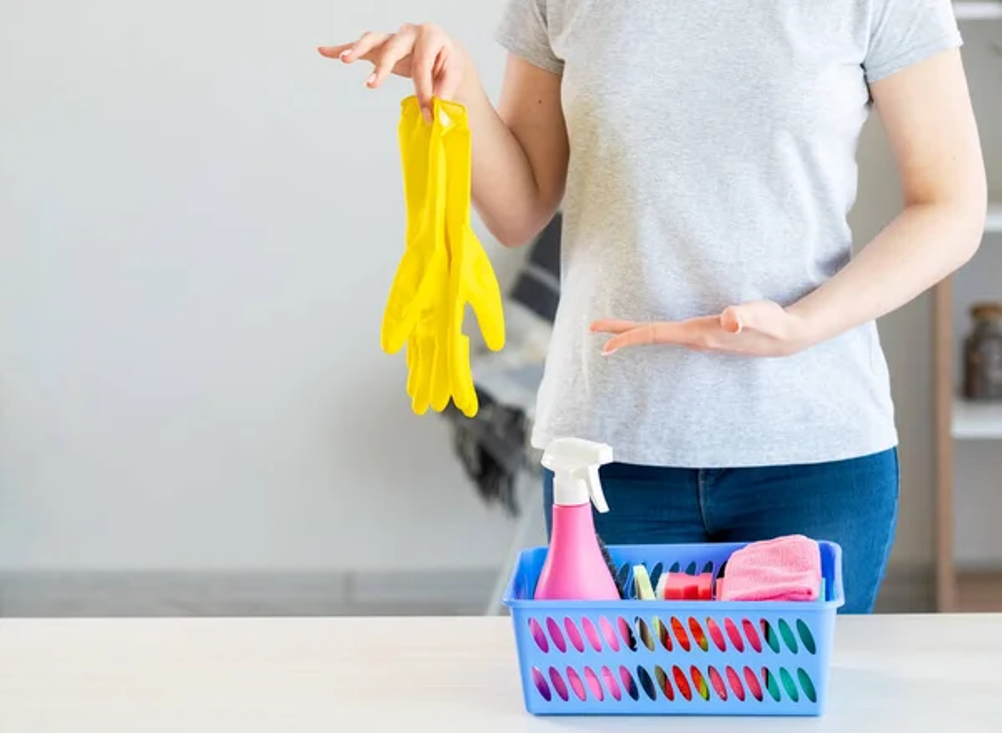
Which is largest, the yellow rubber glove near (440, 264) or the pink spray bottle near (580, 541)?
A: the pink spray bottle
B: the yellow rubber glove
B
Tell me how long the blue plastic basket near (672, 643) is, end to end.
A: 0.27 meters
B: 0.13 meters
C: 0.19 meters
A
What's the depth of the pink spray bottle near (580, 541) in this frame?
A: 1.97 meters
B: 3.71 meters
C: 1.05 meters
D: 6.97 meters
A
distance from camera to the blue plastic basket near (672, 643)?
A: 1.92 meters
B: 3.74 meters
A
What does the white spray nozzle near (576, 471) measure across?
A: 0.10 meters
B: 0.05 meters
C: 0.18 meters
B
